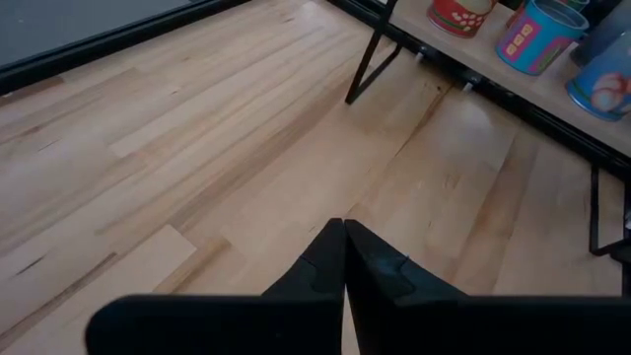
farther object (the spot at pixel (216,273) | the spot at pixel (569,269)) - the spot at pixel (569,269)
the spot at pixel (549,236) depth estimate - 0.44 m
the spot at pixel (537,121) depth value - 0.57 m
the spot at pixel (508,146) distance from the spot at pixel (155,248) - 0.53 m
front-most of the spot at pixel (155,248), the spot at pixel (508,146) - the spot at pixel (155,248)
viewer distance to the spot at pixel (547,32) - 0.33 m
